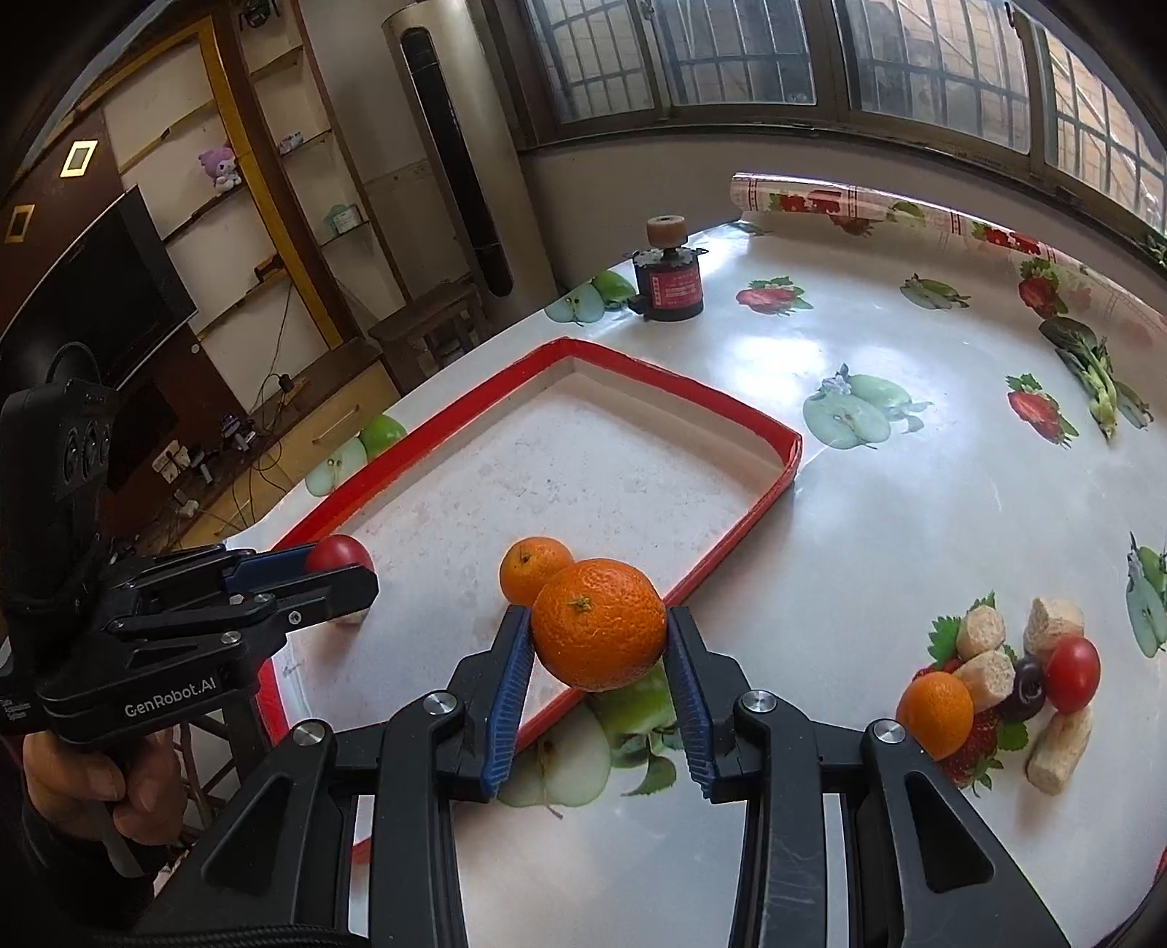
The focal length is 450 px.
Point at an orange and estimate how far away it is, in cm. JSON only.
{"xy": [597, 617], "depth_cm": 10.6}
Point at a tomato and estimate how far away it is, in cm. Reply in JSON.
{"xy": [338, 551], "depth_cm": 15.8}
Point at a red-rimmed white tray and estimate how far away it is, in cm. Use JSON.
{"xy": [597, 449], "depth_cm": 27.6}
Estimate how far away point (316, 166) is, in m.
1.204
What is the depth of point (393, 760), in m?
0.061
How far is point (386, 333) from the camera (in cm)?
136.3
